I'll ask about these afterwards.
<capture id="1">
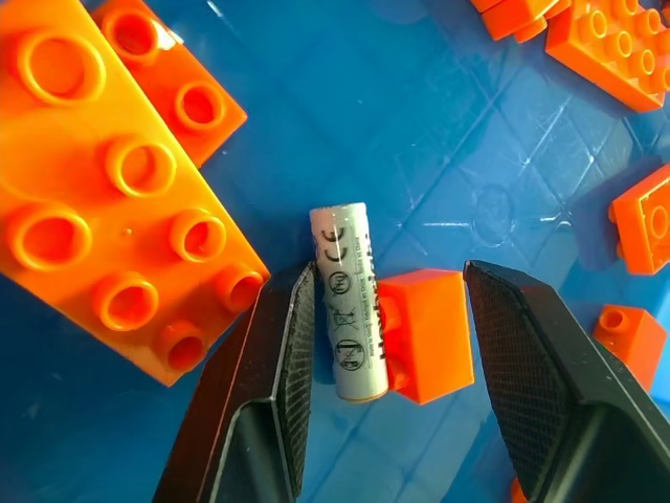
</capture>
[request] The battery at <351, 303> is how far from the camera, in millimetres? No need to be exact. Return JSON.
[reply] {"value_mm": 96}
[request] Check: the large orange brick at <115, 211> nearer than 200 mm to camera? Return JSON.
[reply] {"value": true}
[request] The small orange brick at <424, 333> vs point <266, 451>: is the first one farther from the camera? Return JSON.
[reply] {"value": true}
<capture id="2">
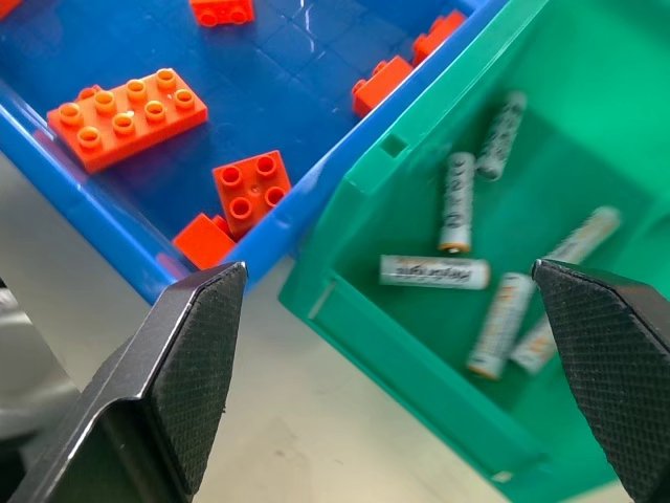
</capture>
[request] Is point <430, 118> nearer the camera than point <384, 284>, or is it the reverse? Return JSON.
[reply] {"value": "point <430, 118>"}
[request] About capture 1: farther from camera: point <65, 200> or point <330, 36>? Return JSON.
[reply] {"value": "point <330, 36>"}
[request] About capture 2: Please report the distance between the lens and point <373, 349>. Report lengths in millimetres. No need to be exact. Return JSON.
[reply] {"value_mm": 161}
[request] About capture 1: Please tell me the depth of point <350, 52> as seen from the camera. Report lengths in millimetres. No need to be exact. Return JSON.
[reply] {"value_mm": 106}
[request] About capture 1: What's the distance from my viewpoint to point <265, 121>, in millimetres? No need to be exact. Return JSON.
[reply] {"value_mm": 95}
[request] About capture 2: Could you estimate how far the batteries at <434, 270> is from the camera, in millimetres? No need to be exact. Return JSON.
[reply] {"value_mm": 194}
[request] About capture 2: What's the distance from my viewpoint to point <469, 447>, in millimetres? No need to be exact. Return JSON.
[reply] {"value_mm": 154}
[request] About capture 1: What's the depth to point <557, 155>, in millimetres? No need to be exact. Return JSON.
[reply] {"value_mm": 148}
